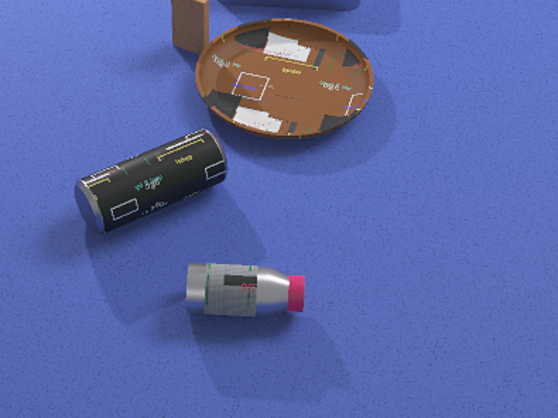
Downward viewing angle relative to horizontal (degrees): 48
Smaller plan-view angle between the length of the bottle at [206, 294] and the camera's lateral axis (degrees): 1
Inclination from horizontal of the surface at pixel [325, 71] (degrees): 0
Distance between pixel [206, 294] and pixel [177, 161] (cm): 13.9
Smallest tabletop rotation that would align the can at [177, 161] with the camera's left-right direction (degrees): 34
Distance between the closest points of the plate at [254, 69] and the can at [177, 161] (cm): 4.1
